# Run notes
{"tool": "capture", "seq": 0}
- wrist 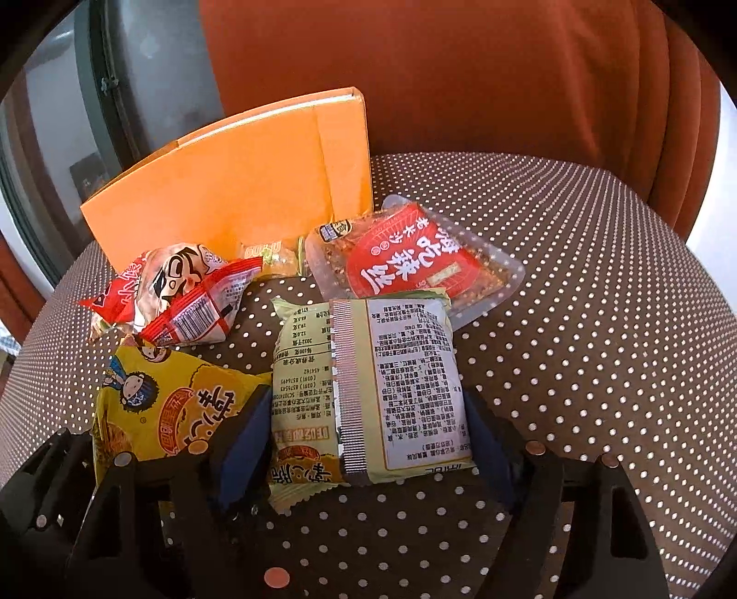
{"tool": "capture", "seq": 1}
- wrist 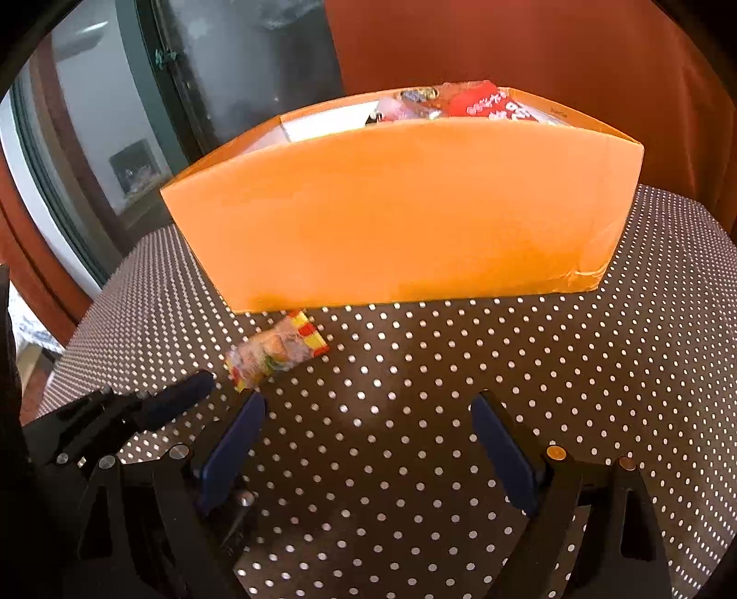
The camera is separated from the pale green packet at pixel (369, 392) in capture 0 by 4.3 inches.
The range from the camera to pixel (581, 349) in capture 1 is 5.6 inches.
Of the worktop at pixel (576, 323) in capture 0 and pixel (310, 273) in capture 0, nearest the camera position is the worktop at pixel (576, 323) in capture 0.
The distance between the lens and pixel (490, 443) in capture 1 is 3.6 inches.
